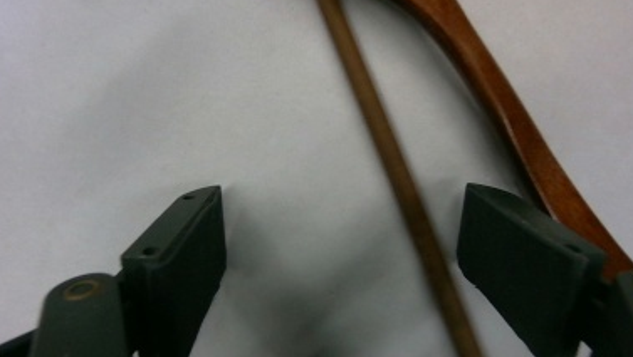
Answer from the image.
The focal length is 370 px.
Can you measure the thin brown chopstick near (395,165) to the wooden spoon near (496,89) in inches? Answer in JSON.
Answer: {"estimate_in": 1.3}
Can you measure the point at (324,300) to the point at (0,126) in inches? Answer in JSON.
Answer: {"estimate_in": 4.2}
Can you measure the point at (234,181) to the point at (266,89) in inches? Answer in JSON.
Answer: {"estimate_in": 1.1}
Can you measure the point at (365,200) to the point at (617,144) in inches? Answer in JSON.
Answer: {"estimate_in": 2.9}
How far back from the lens is the point at (365,200) in inches? Answer in JSON.
Answer: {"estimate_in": 4.1}
Give me the range from the camera to the thin brown chopstick near (395,165). In inches, please. Answer in JSON.
Answer: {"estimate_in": 4.1}
How far is the wooden spoon near (496,89) from where the picture was taken in inches? Answer in JSON.
Answer: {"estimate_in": 3.7}
what depth is the point at (266,89) at
In inches, please. Answer in JSON.
Answer: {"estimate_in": 4.1}
